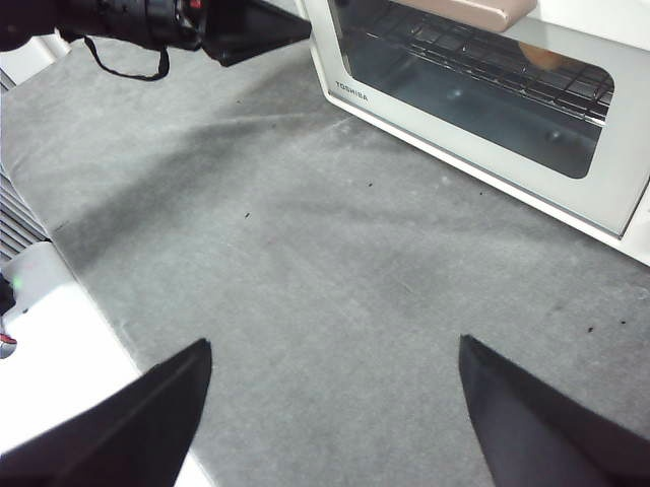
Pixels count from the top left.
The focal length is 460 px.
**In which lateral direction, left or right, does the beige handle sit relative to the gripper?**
right

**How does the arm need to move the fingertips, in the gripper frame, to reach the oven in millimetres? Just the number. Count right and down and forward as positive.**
168, -49, 326

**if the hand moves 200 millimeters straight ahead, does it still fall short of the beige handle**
no

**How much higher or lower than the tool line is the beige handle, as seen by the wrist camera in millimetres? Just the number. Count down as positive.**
-94

